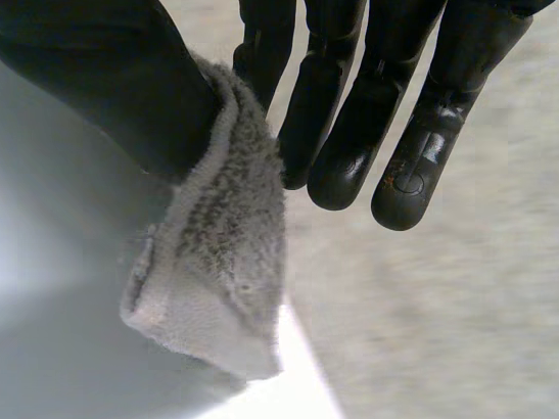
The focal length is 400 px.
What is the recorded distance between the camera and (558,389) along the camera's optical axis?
50.5cm

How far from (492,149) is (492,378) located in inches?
12.11

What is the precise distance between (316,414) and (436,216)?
32.0 cm

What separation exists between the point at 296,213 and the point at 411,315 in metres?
0.23

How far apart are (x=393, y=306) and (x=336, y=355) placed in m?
0.12

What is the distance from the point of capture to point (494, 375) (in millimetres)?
531

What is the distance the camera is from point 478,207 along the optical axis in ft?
1.80

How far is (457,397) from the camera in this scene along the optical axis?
0.55m

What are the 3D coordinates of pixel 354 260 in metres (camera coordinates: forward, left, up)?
(0.604, -0.112, -0.076)

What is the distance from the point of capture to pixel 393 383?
0.57 m

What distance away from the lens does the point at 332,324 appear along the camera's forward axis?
0.61 meters

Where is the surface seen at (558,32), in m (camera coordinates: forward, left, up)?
(0.525, -0.360, 0.229)

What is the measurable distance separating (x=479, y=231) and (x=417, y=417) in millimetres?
276

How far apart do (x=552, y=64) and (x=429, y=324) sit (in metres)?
0.38

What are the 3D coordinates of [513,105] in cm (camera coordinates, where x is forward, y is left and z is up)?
(53.9, -31.2, 13.8)

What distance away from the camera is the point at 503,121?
1.780 feet

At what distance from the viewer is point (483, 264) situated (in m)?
0.54

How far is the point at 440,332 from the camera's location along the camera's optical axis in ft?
1.83
